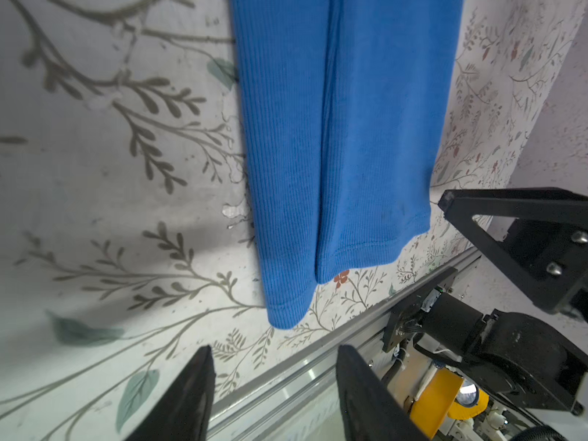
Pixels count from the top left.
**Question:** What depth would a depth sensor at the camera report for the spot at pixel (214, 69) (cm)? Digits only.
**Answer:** 8.6

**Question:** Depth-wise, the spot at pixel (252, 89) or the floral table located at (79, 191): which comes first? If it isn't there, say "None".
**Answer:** floral table located at (79, 191)

